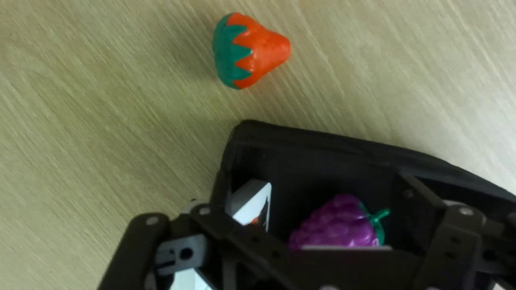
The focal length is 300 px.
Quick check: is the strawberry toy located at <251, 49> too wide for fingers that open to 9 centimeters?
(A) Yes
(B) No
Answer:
B
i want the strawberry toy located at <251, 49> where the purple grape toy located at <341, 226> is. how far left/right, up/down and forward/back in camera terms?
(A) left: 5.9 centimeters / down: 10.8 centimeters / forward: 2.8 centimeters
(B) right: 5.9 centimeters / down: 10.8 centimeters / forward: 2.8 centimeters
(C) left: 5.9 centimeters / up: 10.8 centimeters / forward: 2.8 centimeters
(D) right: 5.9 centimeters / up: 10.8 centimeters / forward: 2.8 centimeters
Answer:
B
